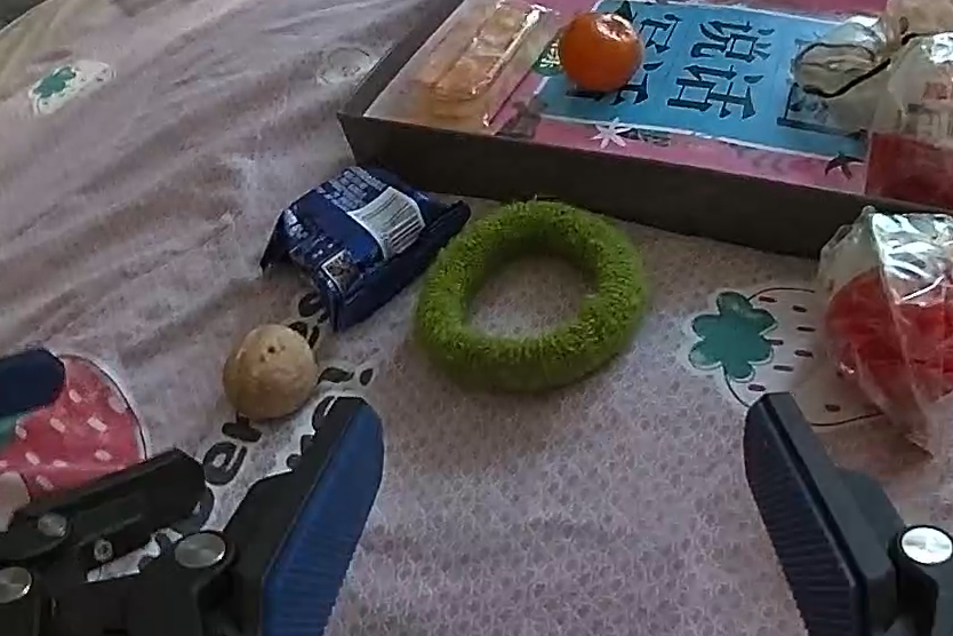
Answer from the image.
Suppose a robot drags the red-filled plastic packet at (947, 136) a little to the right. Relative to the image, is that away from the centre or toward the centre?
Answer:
away from the centre
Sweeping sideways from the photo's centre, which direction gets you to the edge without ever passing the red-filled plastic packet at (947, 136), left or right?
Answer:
left
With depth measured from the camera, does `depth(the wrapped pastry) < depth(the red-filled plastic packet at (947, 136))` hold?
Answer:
no
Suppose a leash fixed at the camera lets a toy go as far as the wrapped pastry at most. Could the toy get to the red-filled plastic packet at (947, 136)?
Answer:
yes
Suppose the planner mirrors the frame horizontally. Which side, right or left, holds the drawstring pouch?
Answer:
left
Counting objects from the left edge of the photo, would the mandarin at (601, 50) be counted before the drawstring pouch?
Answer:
yes
